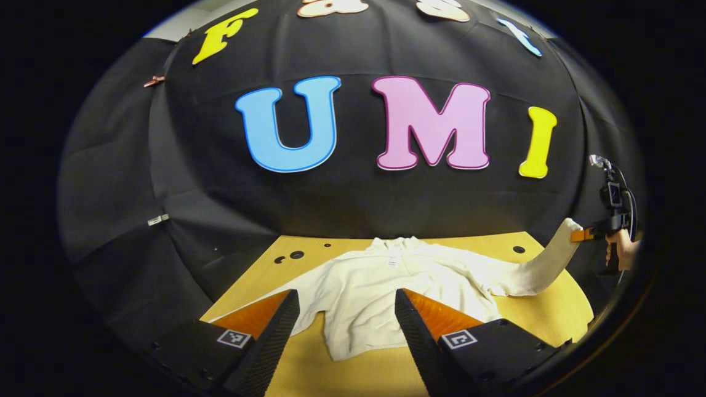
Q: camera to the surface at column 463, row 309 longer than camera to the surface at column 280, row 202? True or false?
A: false
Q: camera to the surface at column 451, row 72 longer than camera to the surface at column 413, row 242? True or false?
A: false
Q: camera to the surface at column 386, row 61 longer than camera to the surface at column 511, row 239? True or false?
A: false
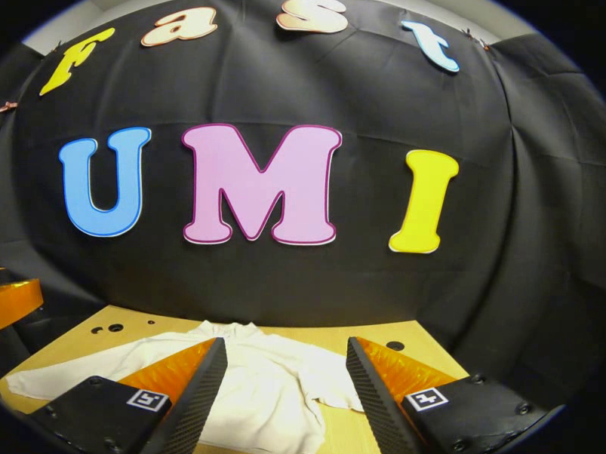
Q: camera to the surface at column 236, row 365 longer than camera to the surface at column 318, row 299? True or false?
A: false
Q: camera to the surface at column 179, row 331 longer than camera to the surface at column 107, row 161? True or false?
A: true
